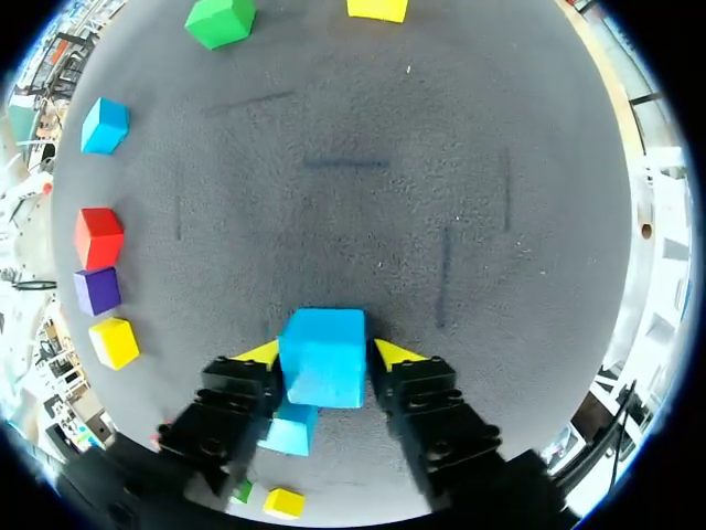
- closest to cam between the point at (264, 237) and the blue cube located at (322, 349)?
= blue cube located at (322, 349)
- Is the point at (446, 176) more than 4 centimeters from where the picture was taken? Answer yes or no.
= yes
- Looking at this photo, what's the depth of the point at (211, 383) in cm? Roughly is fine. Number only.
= 6
